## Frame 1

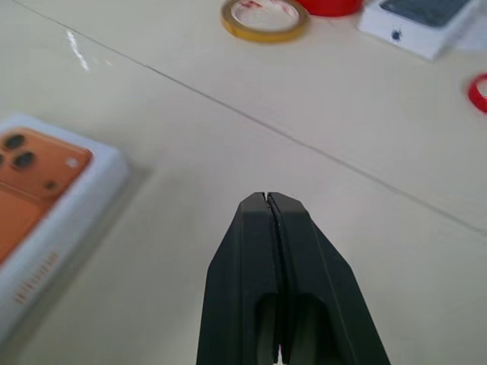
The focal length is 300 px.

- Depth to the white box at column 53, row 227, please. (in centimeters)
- ~17.6 centimeters
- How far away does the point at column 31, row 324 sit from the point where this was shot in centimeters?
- ~17.2 centimeters
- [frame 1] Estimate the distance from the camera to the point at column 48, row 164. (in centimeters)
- ~19.9 centimeters
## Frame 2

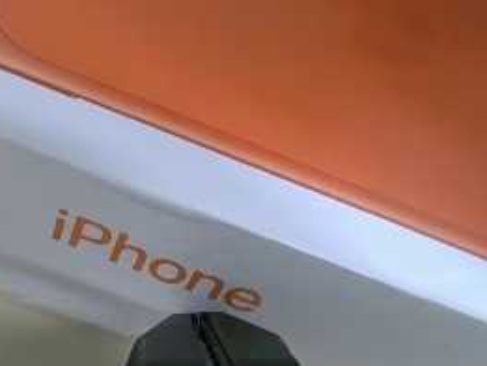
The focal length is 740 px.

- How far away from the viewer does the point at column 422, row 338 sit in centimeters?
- ~9.1 centimeters
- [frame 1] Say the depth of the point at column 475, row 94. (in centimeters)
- ~29.9 centimeters
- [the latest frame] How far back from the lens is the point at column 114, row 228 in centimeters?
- ~8.6 centimeters
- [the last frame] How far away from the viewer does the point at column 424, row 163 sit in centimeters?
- ~9.7 centimeters
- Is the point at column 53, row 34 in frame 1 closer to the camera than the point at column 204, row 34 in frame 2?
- No
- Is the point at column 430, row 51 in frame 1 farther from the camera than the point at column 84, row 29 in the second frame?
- Yes
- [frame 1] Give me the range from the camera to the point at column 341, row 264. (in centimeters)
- ~6.6 centimeters
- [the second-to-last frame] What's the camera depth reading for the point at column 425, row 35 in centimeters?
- ~32.6 centimeters
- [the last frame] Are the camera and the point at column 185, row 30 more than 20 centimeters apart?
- No
